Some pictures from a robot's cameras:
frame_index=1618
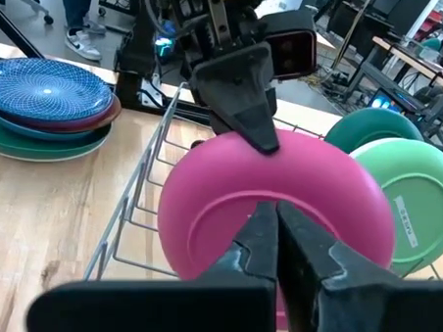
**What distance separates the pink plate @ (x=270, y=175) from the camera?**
About 21.6 cm.

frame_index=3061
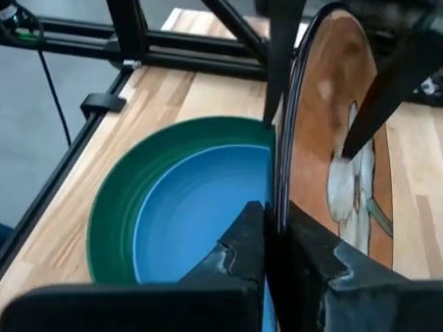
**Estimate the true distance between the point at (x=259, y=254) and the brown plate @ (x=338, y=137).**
It's about 10.6 cm.

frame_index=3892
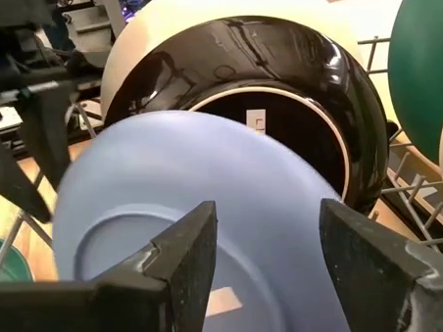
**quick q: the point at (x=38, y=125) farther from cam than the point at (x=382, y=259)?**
yep

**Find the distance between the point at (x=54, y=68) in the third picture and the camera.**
About 21.3 cm.

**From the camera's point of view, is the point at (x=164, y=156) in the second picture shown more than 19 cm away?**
yep

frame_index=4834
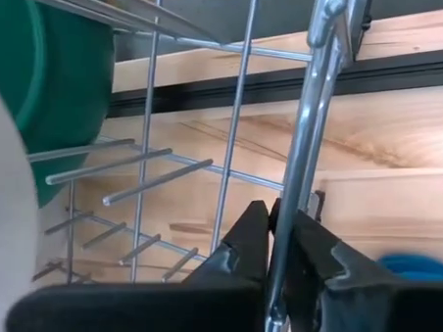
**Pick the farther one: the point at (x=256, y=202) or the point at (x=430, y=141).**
It would be the point at (x=430, y=141).

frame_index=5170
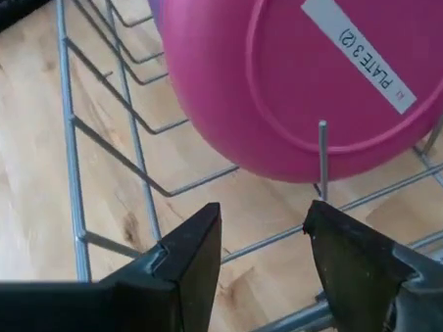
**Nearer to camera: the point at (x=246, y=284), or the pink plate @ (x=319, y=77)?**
That would be the pink plate @ (x=319, y=77).

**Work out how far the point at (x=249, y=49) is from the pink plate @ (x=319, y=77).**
approx 4.0 cm

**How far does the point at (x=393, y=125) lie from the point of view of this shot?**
Maybe 17.6 cm.

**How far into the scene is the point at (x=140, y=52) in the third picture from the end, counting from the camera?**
Approximately 17.6 cm.

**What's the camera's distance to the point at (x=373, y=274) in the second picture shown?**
Roughly 5.8 cm from the viewpoint.

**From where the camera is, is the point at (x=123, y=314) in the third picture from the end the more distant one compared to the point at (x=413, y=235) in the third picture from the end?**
nope

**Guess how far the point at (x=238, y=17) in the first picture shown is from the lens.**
Approximately 23.0 cm.

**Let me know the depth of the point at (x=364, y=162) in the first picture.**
Its depth is about 49.6 cm.

